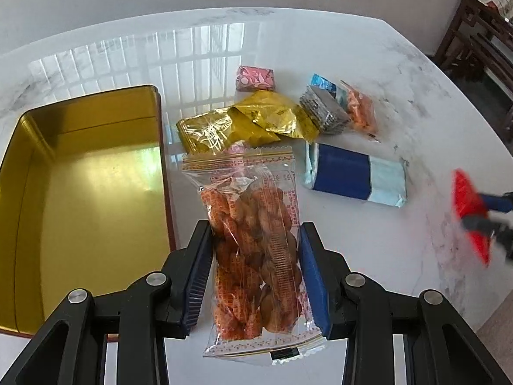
3D dist the open gold tin near <78, 194> to the silver packet near <322, 109>: 28.2cm
the silver packet near <322, 109> length estimate: 7.0cm
the orange packet near <360, 109> range from camera: 32.1cm
camera-to-silver packet near <322, 109> distance: 30.0cm
distance camera to the open gold tin: 22.8cm
camera-nearest of the blue packet near <355, 175> and the pink box: the blue packet
